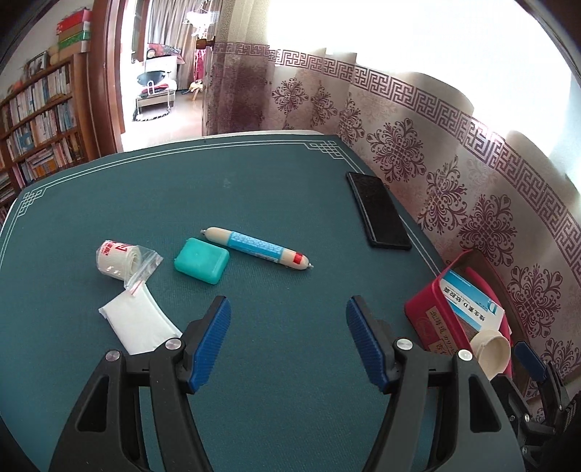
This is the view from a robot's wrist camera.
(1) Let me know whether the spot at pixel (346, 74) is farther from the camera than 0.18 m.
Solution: Yes
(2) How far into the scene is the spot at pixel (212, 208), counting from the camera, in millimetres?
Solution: 279 mm
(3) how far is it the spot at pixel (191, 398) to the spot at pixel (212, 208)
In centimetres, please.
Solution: 22 cm
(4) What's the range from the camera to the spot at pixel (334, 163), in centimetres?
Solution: 41 cm
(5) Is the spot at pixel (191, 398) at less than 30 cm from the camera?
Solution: Yes
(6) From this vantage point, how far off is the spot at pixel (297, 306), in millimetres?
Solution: 219 mm
